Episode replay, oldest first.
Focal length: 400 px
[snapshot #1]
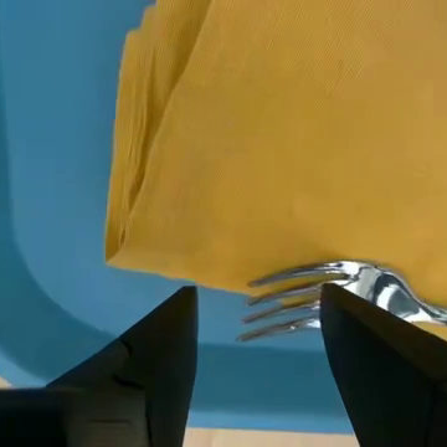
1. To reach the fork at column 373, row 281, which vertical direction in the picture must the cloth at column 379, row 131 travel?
down
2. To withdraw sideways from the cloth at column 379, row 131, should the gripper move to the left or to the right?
left
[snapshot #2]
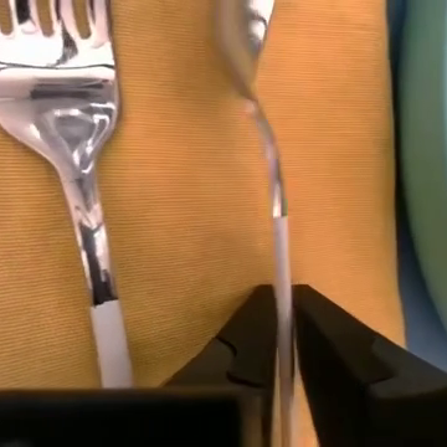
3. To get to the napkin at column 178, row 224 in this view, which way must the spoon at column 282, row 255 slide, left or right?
left
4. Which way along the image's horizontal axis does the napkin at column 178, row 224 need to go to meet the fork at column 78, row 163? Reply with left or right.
left
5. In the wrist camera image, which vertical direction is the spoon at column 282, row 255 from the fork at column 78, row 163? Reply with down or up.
down
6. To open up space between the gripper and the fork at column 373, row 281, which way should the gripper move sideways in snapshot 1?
left
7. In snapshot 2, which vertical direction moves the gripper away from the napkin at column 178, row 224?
down
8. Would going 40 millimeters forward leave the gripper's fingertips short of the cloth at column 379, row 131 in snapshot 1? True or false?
false
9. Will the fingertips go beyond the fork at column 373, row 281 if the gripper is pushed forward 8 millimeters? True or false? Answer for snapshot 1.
false
